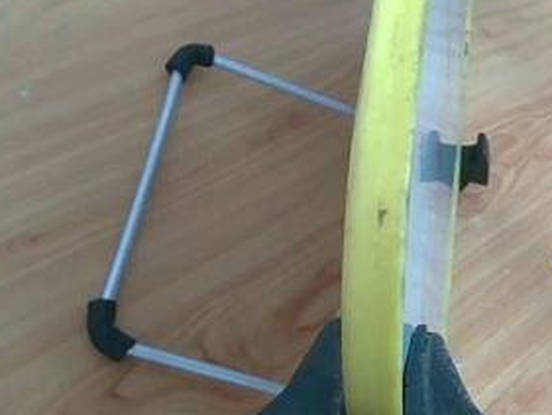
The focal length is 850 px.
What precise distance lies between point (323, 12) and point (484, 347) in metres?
0.20

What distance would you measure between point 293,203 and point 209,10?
10.8 cm

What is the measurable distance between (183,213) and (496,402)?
0.17 meters

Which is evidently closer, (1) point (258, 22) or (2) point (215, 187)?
(2) point (215, 187)

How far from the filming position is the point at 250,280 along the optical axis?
0.37 meters

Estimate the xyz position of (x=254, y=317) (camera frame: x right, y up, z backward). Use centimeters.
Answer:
(-0.8, -4.6, -35.9)

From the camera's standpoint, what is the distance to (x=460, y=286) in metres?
0.42

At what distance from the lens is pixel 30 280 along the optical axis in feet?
1.07

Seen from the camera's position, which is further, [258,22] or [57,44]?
[258,22]

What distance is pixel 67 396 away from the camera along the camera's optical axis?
313 millimetres

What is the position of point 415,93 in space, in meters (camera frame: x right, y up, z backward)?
(0.016, 0.013, -0.093)

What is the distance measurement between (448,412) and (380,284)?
0.064 feet

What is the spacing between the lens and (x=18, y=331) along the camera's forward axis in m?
0.32

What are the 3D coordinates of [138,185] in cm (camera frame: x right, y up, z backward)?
(-5.5, 0.9, -36.3)

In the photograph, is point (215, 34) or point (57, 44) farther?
point (215, 34)

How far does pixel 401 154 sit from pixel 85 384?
252 mm

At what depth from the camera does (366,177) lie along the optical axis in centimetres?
9.0

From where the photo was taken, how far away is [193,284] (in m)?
0.35

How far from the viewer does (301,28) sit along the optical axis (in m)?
0.45

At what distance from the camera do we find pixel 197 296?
35.3 cm

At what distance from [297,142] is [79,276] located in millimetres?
129
